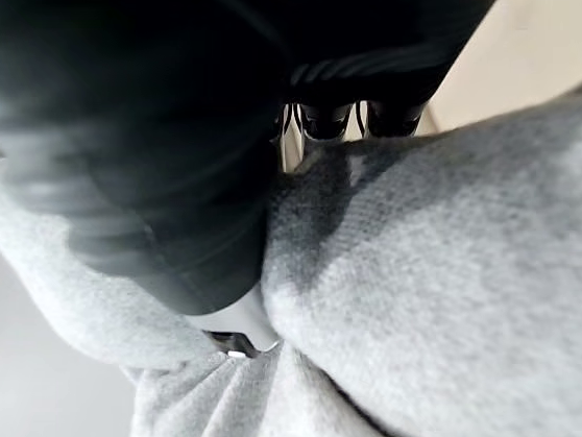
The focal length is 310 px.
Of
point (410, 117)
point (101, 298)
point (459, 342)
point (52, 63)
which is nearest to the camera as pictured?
point (52, 63)

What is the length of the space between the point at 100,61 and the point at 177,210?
25 mm

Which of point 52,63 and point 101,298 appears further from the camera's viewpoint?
point 101,298

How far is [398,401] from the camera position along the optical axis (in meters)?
0.064

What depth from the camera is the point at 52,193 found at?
4.4cm

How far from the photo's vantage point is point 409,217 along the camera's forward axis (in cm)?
6.2

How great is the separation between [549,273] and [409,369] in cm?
3.0

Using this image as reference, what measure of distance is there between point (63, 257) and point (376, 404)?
0.270ft

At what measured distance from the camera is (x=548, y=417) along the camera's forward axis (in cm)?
4.6

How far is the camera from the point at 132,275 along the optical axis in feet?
0.217

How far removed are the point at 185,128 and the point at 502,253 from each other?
53 mm

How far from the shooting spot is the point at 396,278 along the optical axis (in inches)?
2.46

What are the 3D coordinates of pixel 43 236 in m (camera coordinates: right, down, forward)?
(-0.060, 0.004, 0.077)

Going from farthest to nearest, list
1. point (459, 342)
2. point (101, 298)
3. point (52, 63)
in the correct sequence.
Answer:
1. point (101, 298)
2. point (459, 342)
3. point (52, 63)

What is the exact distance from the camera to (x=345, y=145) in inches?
2.93

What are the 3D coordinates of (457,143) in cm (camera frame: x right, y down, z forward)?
(3.2, -1.4, 6.0)

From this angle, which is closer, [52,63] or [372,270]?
[52,63]

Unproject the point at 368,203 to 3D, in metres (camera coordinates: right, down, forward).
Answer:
(0.017, -0.003, 0.068)

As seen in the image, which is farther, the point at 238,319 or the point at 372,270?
the point at 238,319

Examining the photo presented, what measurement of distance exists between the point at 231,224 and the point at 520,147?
0.053 m

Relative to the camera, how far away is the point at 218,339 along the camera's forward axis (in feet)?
0.305

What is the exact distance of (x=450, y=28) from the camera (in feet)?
0.181
